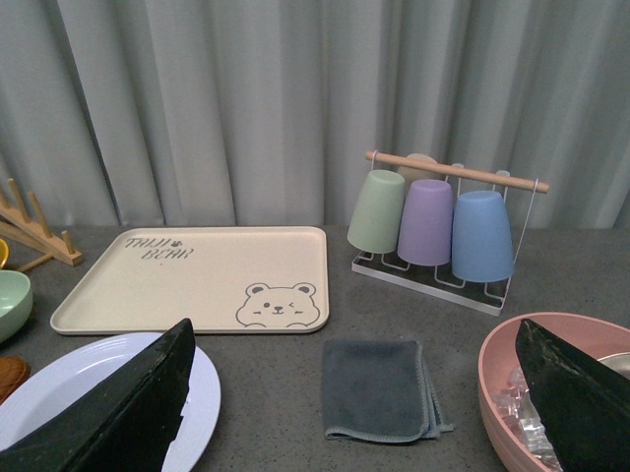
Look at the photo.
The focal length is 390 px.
[request] Are the camera and the spot at pixel (591, 153) more than 0.4 meters apart?
[reply] Yes
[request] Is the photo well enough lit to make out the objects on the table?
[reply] Yes, the lighting is even and the objects are easy to make out.
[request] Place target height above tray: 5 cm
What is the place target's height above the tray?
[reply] 5 cm
[request] Of the two, the spot at pixel (492, 387) and the spot at pixel (283, 94), which is closest to the camera?
[reply] Between the spot at pixel (283, 94) and the spot at pixel (492, 387), the nearer to the camera turns out to be the spot at pixel (492, 387).
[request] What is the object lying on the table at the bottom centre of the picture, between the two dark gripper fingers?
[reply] It is a folded dark grey cloth.
[request] The cup stand at (433, 282) is how far from the camera (m)? Roughly is fine.
[reply] Looking through the camera, the cup stand at (433, 282) is about 0.60 meters away.
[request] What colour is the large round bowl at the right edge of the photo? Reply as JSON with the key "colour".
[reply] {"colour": "pink"}
